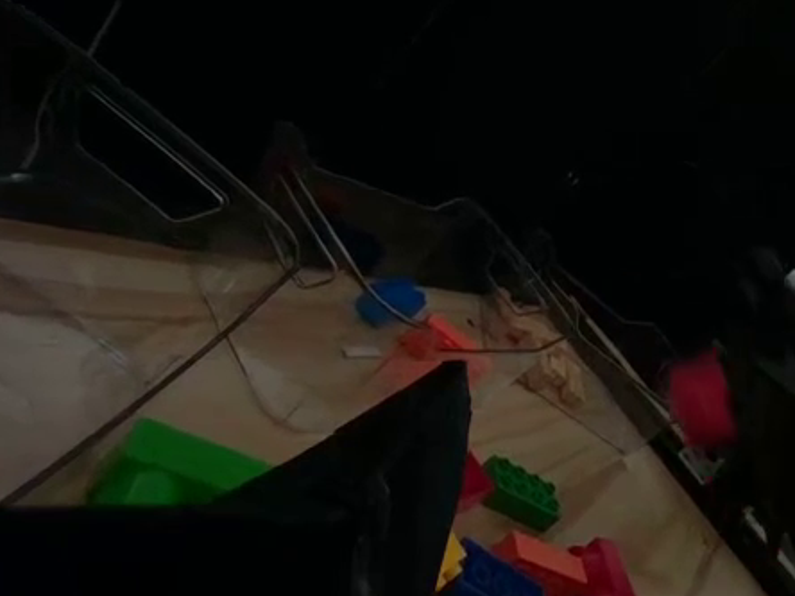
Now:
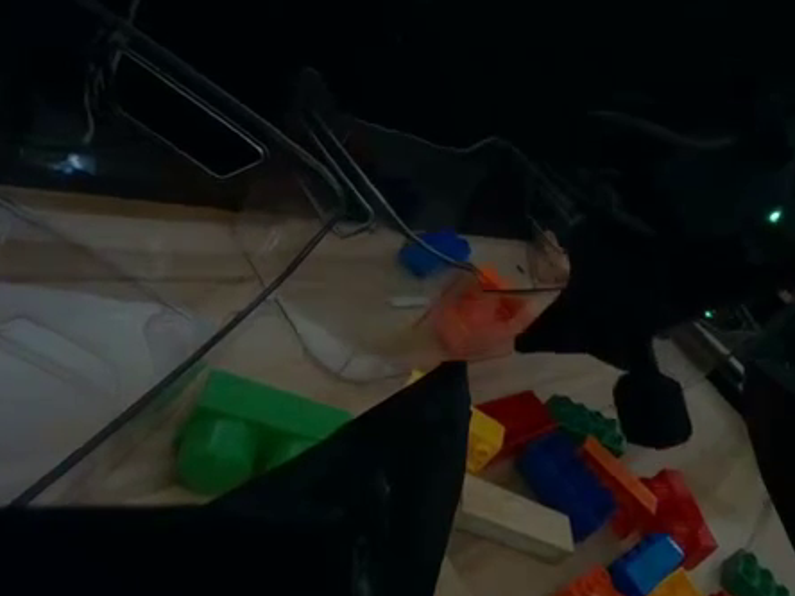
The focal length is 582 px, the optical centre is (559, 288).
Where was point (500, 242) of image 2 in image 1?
[454, 295]
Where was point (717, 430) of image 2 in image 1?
[654, 498]
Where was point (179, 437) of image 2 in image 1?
[98, 488]
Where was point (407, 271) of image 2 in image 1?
[363, 320]
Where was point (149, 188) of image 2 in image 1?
[99, 221]
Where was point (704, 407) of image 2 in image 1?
[643, 473]
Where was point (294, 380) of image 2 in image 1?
[229, 429]
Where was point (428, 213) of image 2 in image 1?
[386, 263]
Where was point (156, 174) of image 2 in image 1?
[109, 208]
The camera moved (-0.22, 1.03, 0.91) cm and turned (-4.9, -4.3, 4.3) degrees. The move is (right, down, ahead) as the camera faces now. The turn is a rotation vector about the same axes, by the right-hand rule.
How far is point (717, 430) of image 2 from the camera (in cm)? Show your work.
Same point in image 1: (654, 498)
Lens distortion: small
With the camera's turn undone = (654, 498) rotated by (4.9, 4.3, -4.3) degrees = (710, 437)
Disparity in x = 710 - 717 = -7 px, too small to triangulate
Estimated depth ~ 67.3 cm
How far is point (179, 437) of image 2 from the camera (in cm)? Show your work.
Same point in image 1: (98, 488)
Lens distortion: small
With the camera's turn undone = (98, 488) rotated by (4.9, 4.3, -4.3) degrees = (189, 455)
Disparity in y = 455 - 437 = 18 px
Pixels from centre = 455 - 288 = 167 px
Depth = (focal length * move down - pixels from centre * move ahead) / disparity = (582 * 1.03 - 167 * 0.91) / 18 = (599.46 - 151.97) / 18 = 447.49 / 18 = 24.9 cm
